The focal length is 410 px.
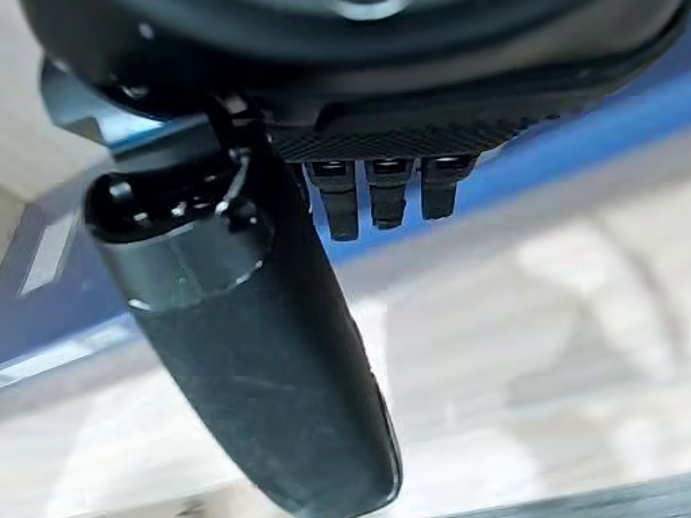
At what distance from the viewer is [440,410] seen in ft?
0.678

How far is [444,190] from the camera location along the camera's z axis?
0.134m

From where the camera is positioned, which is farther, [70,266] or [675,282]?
[70,266]

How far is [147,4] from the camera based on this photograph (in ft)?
0.139

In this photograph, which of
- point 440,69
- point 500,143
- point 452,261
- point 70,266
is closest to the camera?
point 440,69

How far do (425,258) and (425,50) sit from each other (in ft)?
0.678

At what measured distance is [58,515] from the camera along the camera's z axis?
0.947 feet

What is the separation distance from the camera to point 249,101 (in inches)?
2.16

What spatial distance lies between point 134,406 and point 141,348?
0.149 ft

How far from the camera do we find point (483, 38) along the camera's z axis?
47 mm

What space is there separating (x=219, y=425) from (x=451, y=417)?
163mm

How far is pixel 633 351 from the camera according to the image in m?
0.181

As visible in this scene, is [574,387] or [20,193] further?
[20,193]

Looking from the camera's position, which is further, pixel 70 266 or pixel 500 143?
pixel 70 266

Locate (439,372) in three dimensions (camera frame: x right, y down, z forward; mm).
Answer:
(48, 59, 215)

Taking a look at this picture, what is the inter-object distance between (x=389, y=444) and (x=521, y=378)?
0.458 feet

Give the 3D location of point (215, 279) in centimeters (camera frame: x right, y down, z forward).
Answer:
(-1.7, 0.3, 5.2)

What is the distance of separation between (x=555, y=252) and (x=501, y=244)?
0.027 metres

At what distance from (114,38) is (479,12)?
0.133 feet

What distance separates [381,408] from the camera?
0.079 metres

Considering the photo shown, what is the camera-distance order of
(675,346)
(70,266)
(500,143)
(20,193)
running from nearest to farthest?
(500,143) → (675,346) → (70,266) → (20,193)

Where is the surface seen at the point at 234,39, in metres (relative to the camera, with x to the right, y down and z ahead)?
(-0.012, -0.024, 0.046)

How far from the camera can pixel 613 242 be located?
8.07 inches
